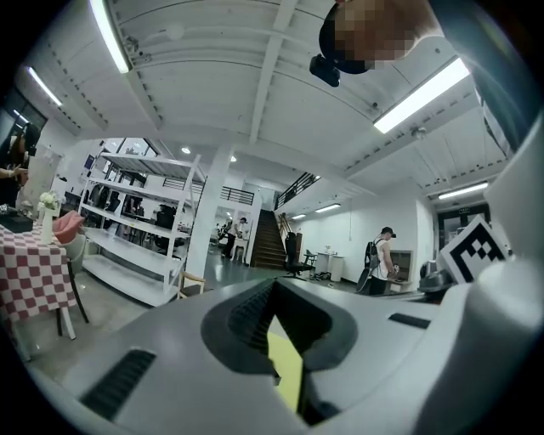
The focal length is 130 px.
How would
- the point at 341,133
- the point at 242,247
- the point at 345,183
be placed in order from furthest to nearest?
1. the point at 242,247
2. the point at 345,183
3. the point at 341,133

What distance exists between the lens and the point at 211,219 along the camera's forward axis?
168.1 cm

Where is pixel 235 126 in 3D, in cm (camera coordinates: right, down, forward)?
(-59.3, -145.2, 174.6)

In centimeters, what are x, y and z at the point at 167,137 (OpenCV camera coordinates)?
(-180.8, -138.5, 163.1)

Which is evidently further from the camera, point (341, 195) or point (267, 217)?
point (267, 217)

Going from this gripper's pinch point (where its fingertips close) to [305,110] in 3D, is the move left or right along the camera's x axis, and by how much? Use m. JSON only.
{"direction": "right", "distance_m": 0.414}

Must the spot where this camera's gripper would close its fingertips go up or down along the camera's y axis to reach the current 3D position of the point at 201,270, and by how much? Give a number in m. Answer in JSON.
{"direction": "down", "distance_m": 0.701}

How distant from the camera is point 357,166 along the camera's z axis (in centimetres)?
201.2

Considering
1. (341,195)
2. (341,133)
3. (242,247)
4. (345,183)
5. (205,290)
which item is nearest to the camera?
(205,290)

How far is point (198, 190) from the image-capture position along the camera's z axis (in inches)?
221.90

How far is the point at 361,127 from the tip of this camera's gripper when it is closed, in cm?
211.8

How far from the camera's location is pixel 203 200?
1.665 metres

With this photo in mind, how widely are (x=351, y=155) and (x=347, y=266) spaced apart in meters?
2.811

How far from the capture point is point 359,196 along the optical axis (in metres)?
3.182

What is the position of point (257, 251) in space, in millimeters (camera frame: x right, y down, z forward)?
(-442, 1031, 3649)

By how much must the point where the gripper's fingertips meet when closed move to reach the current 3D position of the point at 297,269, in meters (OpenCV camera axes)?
(0.498, 1.026, 2.350)

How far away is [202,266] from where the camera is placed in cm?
158.8

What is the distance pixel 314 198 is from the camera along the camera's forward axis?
3816mm

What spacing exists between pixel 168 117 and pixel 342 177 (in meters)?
3.387

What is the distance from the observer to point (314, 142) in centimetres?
183.7

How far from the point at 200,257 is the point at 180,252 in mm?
1590

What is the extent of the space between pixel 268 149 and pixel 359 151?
1.535 m

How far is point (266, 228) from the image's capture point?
412.8 centimetres

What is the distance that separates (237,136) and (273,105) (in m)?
0.812

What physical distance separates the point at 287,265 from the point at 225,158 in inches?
88.47

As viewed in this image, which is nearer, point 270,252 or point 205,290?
point 205,290

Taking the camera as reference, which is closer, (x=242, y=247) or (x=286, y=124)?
(x=286, y=124)
